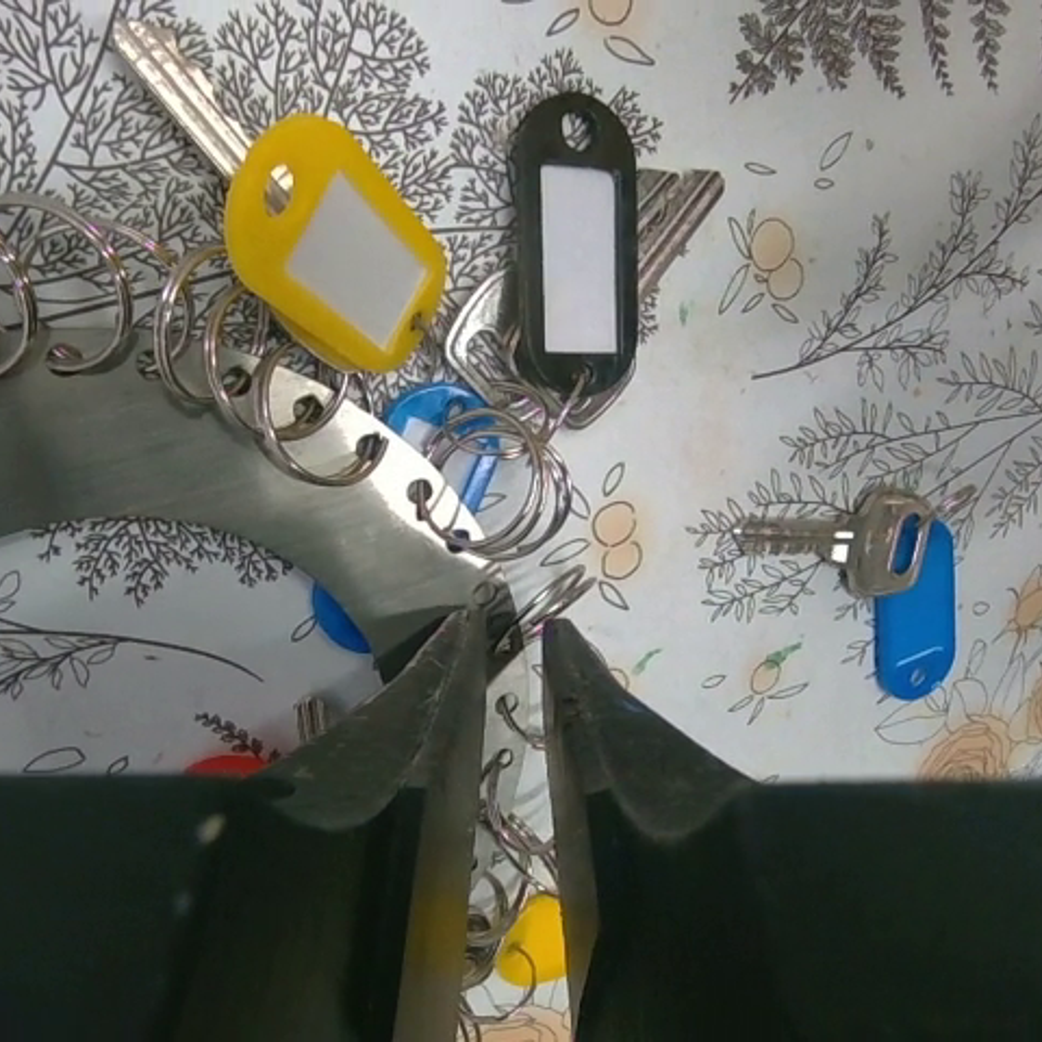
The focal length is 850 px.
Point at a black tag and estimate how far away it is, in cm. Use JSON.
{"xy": [595, 357], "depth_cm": 14.6}
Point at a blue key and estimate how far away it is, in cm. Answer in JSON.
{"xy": [915, 619], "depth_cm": 20.3}
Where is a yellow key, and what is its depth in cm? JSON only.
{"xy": [346, 265], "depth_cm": 11.2}
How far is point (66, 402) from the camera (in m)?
0.120
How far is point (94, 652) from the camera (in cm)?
13.2
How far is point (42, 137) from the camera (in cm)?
11.1
